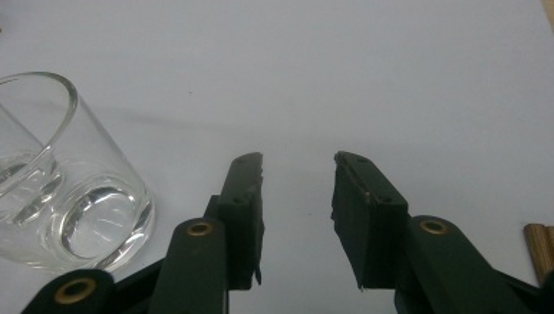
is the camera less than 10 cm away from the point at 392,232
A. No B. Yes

B. Yes

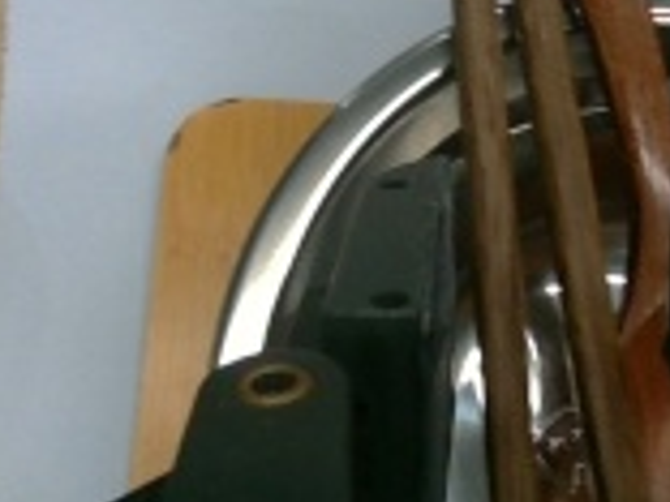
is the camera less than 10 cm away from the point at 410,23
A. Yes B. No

B. No

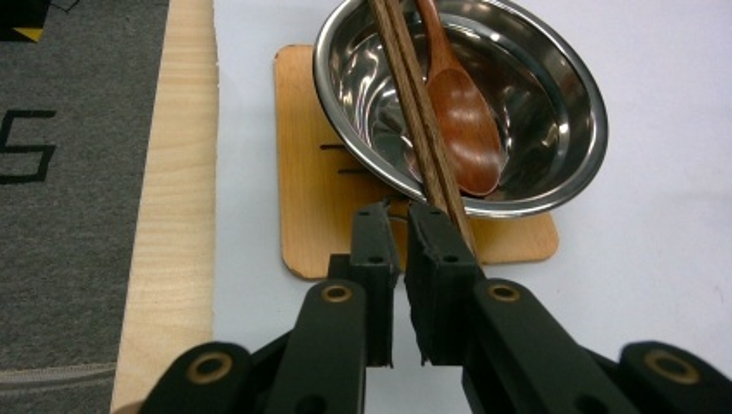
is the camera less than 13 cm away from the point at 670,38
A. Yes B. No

B. No

